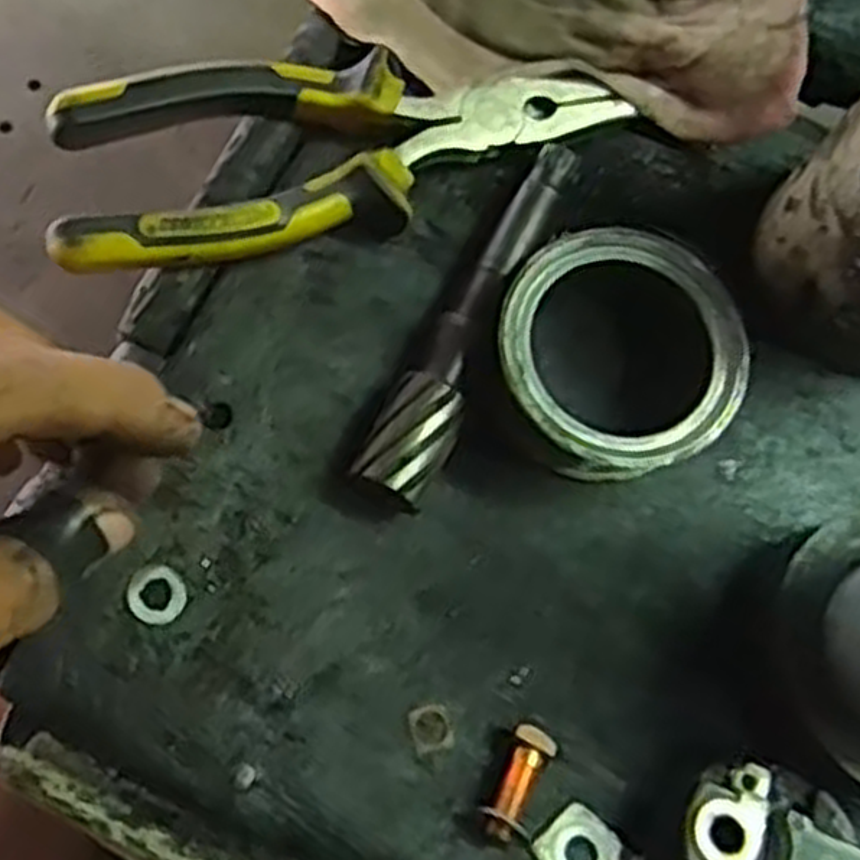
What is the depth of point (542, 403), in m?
0.285
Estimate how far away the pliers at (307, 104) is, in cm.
32.1
